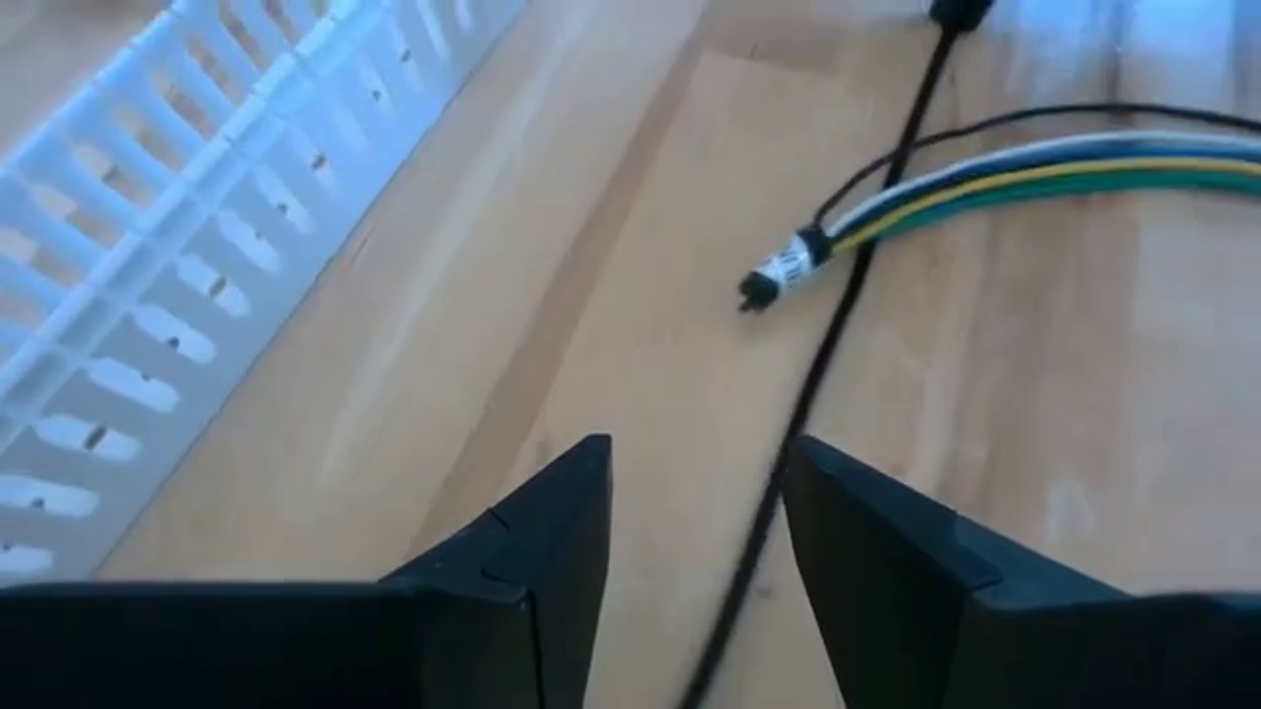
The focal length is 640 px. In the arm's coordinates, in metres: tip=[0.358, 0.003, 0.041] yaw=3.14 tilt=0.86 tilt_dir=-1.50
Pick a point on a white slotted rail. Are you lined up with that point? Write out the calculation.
White slotted rail: pixel (190, 188)
Spot straight below the gripper: (697, 531)
Gap right in the image ≈ -0.112 m
Gap up in the image ≈ 0.069 m
Image right, in the arm's axes = (cos(yaw), sin(yaw)) = (cos(3.14), sin(3.14)) = (-1.000, 0.002)
Image up, in the arm's axes = (-sin(yaw), cos(yaw)) = (-0.002, -1.000)
Move = gap right × image right + gap up × image up = -0.112 × (-1.000, 0.002) + 0.069 × (-0.002, -1.000) = (0.112, -0.069) m
Goal = tip + move = (0.358, 0.003) + (0.112, -0.069) = (0.470, -0.066) m
Length of the move = √(0.112² + (-0.069)²) = 0.132 m
Lined up (within 0.02 m)? 0.132 ≥ 0.02, so no
